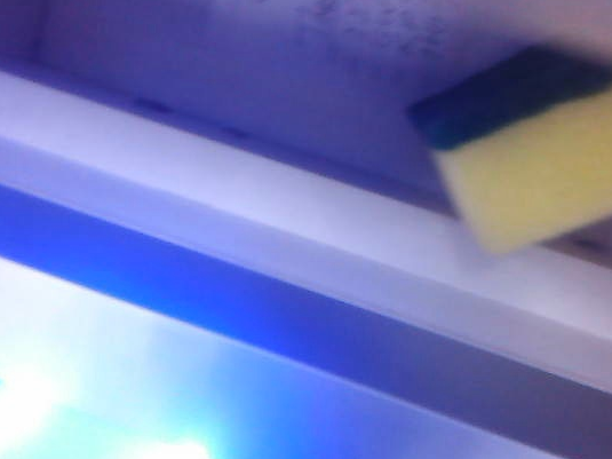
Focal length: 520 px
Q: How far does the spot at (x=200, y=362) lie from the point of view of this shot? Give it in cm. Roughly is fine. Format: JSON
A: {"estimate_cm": 8}
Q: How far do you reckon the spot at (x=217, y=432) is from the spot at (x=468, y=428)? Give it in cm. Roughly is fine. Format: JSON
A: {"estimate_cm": 4}
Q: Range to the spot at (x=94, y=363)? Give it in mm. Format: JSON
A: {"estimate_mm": 83}
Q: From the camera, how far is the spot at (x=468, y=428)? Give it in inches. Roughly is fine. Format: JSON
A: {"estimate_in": 3}
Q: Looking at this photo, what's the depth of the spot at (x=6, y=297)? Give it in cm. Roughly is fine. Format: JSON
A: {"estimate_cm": 8}
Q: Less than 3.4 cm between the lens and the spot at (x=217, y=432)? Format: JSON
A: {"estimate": false}
